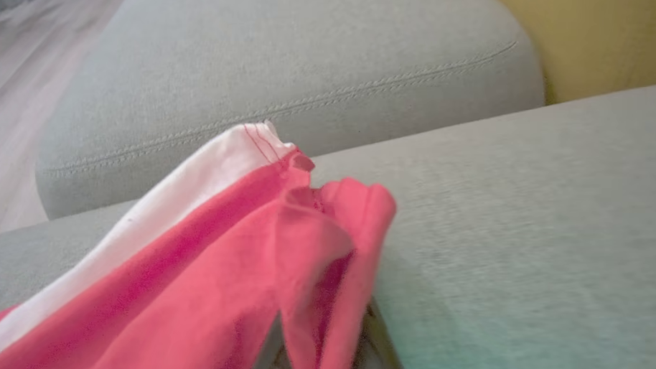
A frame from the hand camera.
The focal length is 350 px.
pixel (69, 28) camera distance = 79.1 in.
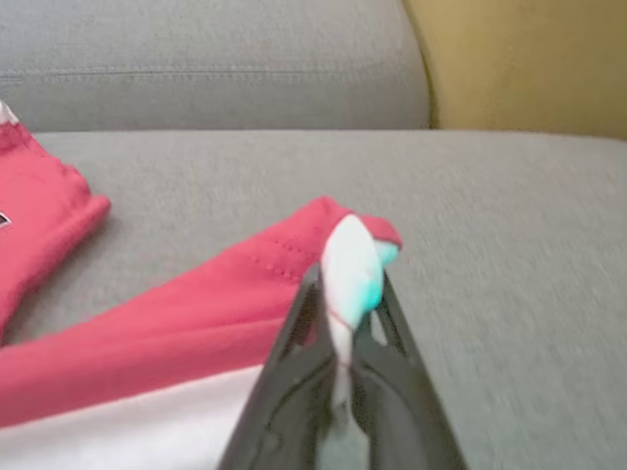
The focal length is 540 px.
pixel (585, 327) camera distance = 9.6 in.
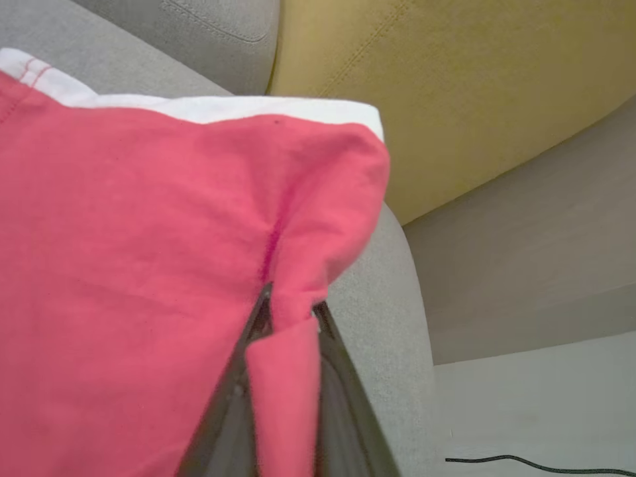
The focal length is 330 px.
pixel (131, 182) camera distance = 6.5 in.
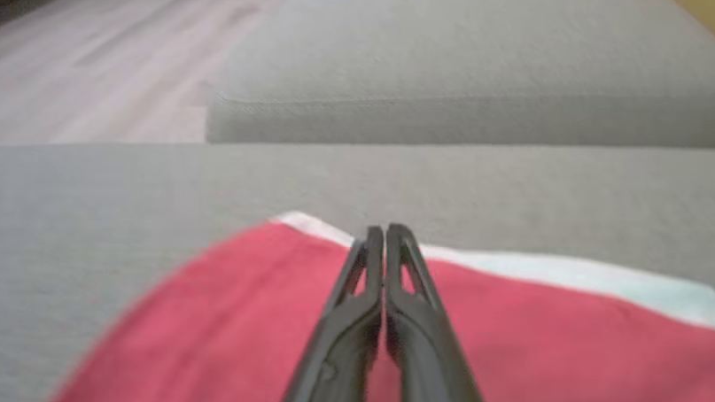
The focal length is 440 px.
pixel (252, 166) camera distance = 10.4 in.
